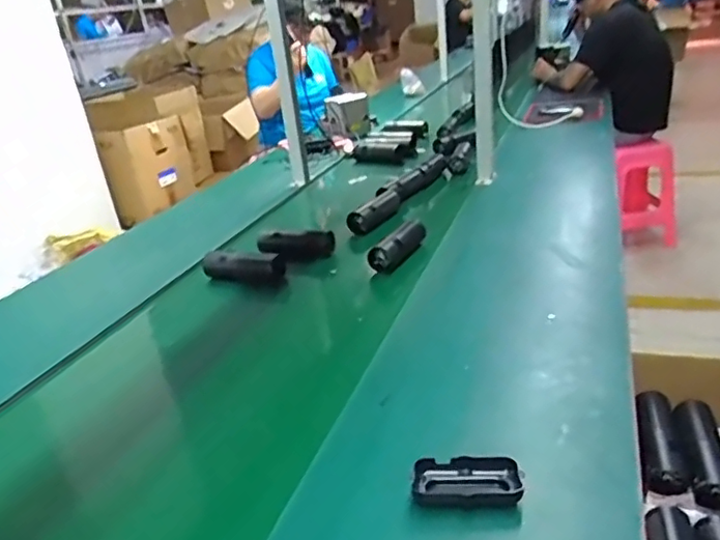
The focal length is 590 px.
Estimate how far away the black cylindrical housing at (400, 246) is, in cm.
121.4
